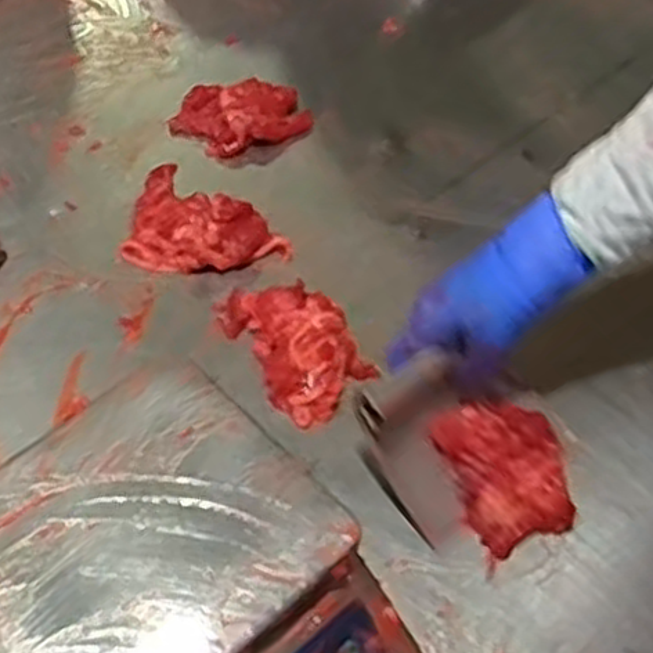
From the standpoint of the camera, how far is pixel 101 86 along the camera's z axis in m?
0.979

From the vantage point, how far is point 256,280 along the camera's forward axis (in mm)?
855

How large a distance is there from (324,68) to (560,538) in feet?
1.784

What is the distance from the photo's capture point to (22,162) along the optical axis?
36.01 inches

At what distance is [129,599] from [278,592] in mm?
87

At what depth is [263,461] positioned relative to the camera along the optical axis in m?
0.612

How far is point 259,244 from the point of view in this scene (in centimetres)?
87.4

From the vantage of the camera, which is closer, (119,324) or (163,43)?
(119,324)

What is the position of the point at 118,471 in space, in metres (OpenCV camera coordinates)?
(-0.132, 0.091, 0.597)

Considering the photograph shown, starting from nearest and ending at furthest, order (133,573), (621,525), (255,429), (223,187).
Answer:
(133,573), (255,429), (621,525), (223,187)

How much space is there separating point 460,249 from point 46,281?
15.12 inches

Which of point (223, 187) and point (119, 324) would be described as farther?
point (223, 187)

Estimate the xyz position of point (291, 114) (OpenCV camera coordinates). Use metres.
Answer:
(-0.037, -0.225, 0.986)

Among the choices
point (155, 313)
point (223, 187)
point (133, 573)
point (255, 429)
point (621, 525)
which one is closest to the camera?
point (133, 573)

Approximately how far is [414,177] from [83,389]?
393 mm

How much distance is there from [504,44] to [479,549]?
0.613 m

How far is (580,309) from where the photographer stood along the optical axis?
0.916m

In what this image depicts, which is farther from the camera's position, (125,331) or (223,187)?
(223,187)

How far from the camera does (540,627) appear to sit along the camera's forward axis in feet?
2.289

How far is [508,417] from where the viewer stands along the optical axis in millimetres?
734

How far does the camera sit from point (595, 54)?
3.605 ft

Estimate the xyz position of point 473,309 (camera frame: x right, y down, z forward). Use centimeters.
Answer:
(10.3, -1.4, 69.4)

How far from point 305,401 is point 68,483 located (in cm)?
23.8
